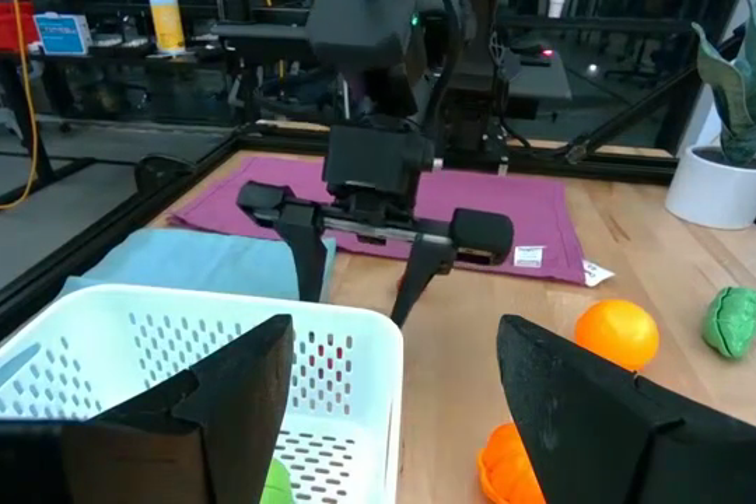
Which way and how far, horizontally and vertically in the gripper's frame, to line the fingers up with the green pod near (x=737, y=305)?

Right: 29.7 centimeters, down: 10.6 centimeters

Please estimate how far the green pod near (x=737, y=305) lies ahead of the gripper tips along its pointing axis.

23.3 centimeters

